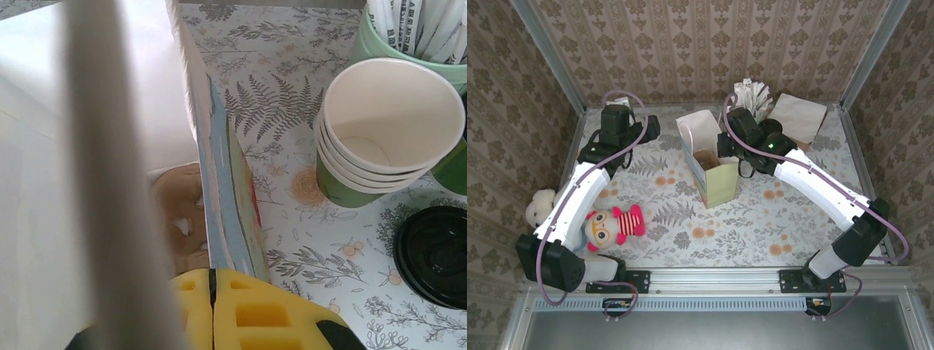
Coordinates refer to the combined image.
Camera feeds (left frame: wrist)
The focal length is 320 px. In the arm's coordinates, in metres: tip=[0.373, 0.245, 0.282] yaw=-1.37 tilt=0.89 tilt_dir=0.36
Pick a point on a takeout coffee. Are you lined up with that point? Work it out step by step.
Takeout coffee: pixel (437, 256)
Going straight down, the gripper lands at: (262, 302)
Error right in the image ~ 0.167 m
Error up in the image ~ 0.033 m
Image right, in the arm's axes = (cos(yaw), sin(yaw)) = (cos(-1.37), sin(-1.37)) = (0.199, -0.980)
Image up, in the arm's axes = (-sin(yaw), cos(yaw)) = (0.980, 0.199)
Move = error right * image right + error up * image up = 0.167 * (0.199, -0.980) + 0.033 * (0.980, 0.199) = (0.066, -0.157) m
Target = tip + move = (0.373, 0.245) + (0.066, -0.157) = (0.439, 0.088) m
Length of the move = sqrt(0.066**2 + (-0.157)**2) = 0.170 m
Lined up (within 0.02 m)? 0.170 >= 0.02, so no
